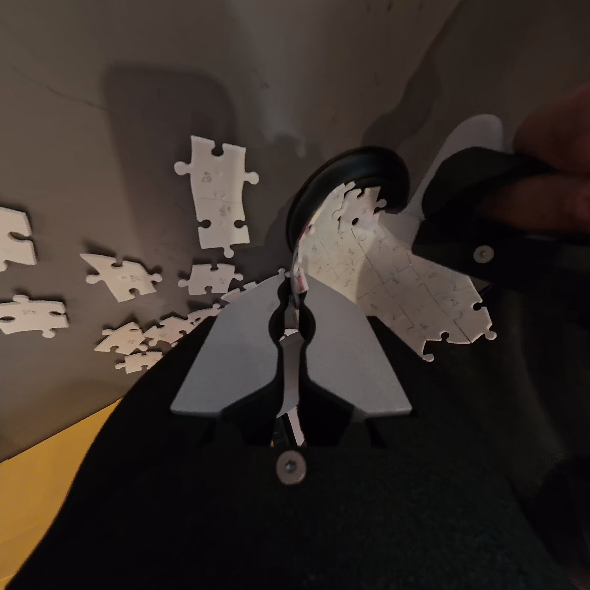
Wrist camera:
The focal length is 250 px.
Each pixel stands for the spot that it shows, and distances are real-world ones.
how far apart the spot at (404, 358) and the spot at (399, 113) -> Approx. 12.9 cm
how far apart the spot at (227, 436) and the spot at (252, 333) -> Approx. 3.6 cm
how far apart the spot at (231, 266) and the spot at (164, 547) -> Approx. 14.1 cm
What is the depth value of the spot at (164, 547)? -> Approx. 4.0 cm
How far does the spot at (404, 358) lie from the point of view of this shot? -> Approx. 7.8 cm
